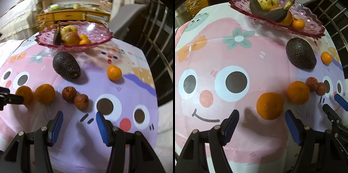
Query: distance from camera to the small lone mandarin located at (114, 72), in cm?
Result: Approx. 19.0 centimetres.
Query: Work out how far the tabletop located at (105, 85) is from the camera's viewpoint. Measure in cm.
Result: Approx. 20.5 centimetres.
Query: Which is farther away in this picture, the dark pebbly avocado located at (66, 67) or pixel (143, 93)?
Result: Pixel (143, 93).
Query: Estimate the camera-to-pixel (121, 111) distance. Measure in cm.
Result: Approx. 17.3 centimetres.
